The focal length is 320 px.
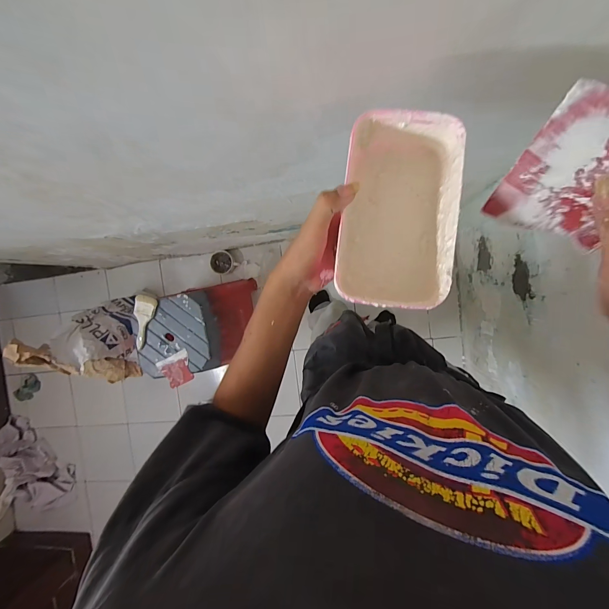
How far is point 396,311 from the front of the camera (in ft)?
4.520

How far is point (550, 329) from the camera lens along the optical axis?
727mm

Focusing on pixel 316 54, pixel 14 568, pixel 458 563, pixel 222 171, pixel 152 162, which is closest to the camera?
pixel 458 563

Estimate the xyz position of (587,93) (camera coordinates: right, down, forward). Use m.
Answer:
(0.205, -0.153, 0.231)

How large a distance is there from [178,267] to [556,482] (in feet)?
5.245

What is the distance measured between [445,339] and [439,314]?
112mm

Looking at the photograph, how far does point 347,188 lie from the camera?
0.298 m

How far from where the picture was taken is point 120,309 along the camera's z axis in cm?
135.3

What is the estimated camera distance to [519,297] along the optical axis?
834 mm

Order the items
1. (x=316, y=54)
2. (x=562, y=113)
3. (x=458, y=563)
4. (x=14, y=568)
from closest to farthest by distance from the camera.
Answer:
(x=458, y=563)
(x=562, y=113)
(x=316, y=54)
(x=14, y=568)

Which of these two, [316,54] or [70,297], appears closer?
[316,54]

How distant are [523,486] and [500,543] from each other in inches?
1.85

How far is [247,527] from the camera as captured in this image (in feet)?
0.650

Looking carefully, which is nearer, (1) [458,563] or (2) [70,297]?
(1) [458,563]

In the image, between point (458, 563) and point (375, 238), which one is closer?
point (458, 563)

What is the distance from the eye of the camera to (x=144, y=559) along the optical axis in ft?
0.645

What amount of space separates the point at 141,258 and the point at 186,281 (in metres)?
0.224

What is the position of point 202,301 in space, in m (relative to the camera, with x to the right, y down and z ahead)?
(-0.336, -0.010, 1.055)

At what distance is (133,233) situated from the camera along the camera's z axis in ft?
3.158

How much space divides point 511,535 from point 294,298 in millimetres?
262

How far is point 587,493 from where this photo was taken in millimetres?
206

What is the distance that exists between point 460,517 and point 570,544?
55 millimetres

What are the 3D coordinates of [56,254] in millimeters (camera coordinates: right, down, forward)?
(-880, -179, 1134)
